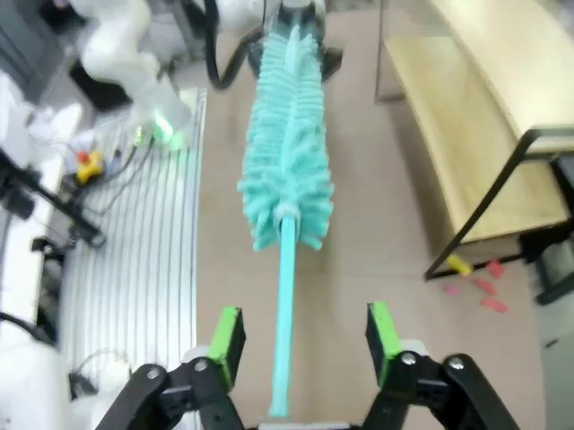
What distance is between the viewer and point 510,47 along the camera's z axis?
0.236 metres

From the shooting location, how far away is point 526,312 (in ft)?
1.436

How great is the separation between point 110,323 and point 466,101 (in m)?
0.891

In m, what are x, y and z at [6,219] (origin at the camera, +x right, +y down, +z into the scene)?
(-0.891, -0.008, 0.756)

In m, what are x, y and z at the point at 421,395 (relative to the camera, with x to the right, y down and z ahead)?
(0.045, 0.058, 0.090)

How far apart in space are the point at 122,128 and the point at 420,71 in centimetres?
91.8

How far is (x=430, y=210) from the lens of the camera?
1.795 feet

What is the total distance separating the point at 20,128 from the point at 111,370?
2.392ft

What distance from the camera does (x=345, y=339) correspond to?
487 millimetres

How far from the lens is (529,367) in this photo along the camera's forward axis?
398 mm

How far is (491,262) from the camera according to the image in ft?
1.586

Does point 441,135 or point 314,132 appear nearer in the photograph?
point 314,132

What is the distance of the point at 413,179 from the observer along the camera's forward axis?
0.577 meters

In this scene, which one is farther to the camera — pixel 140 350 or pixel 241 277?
pixel 140 350

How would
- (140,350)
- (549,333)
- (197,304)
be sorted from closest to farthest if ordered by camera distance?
1. (197,304)
2. (140,350)
3. (549,333)

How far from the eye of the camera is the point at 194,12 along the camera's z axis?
6.501ft

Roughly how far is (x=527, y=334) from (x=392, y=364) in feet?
1.704

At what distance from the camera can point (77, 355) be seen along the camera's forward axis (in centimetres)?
67.7

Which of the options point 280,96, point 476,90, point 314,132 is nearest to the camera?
point 314,132

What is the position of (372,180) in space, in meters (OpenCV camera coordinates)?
(0.163, -0.077, 0.589)

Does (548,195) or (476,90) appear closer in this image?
(548,195)

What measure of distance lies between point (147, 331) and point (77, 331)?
0.236m

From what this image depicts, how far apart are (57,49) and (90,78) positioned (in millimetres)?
2015
